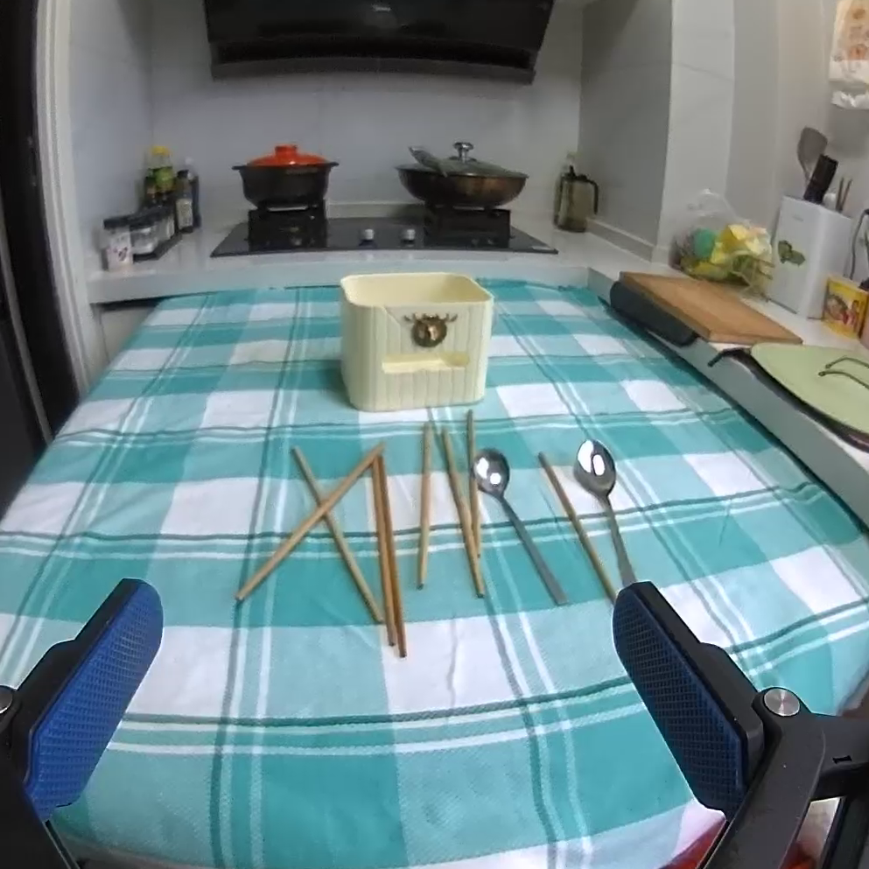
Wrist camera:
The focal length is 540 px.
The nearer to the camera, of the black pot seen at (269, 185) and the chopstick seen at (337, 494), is the chopstick.
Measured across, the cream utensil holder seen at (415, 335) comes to 16.0 centimeters.
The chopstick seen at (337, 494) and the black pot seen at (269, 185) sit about 91.3 centimeters from each other.
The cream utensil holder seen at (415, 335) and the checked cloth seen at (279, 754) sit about 42.3 centimeters from each other.
